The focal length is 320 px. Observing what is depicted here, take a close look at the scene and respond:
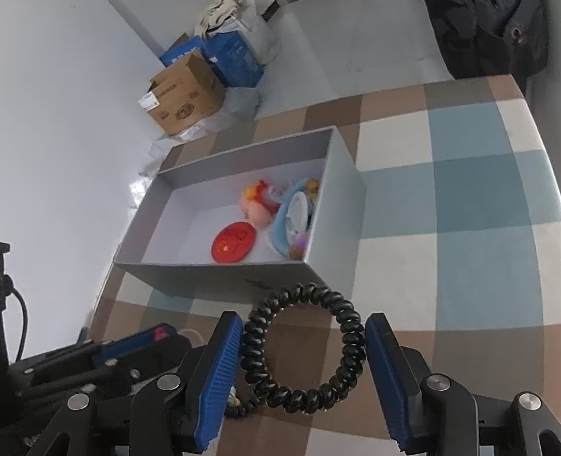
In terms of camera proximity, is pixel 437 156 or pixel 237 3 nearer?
pixel 437 156

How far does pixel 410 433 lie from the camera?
5.8cm

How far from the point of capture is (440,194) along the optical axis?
0.646ft

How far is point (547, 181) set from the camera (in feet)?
0.51

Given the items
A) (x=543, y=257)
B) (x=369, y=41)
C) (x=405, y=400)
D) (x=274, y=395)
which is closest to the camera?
(x=405, y=400)

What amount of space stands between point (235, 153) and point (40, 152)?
0.99m

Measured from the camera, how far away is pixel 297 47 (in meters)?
1.46

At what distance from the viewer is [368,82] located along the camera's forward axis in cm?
101.8

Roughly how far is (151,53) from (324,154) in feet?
4.43

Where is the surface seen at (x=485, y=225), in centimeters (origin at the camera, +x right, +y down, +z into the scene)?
(12.6, -0.2, 16.8)

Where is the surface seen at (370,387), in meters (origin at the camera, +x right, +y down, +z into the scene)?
(0.048, 0.088, 0.155)

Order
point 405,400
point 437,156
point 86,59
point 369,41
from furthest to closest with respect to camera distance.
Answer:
point 369,41 → point 86,59 → point 437,156 → point 405,400

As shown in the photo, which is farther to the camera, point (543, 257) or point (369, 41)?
point (369, 41)

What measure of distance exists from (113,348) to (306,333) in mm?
124

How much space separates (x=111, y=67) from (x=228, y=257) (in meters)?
1.20

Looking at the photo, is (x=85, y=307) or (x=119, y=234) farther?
(x=119, y=234)

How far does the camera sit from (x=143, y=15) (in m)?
1.14

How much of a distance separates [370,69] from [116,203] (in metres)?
1.07

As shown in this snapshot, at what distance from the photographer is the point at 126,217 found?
112.8cm

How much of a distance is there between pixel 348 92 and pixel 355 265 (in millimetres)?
990

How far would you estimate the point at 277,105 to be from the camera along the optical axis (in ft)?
3.95

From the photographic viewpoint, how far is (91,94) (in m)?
0.97

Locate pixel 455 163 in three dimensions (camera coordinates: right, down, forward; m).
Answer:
(0.125, -0.048, 0.203)
